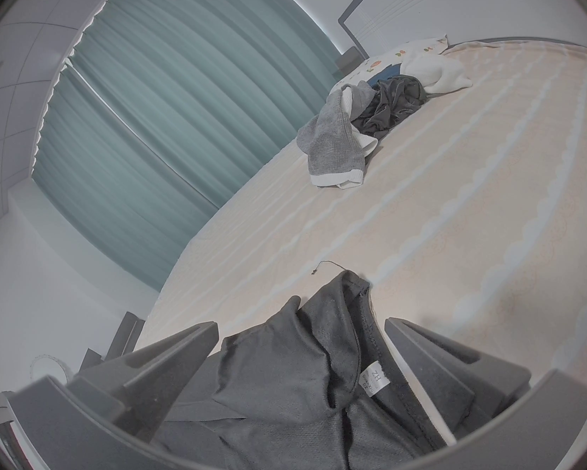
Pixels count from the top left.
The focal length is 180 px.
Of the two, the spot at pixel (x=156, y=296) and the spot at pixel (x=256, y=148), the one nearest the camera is the spot at pixel (x=256, y=148).
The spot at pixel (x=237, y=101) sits 1.20 m from the camera.
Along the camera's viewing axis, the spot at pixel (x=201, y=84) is 1.08 m out.
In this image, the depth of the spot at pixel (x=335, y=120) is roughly 0.28 m.
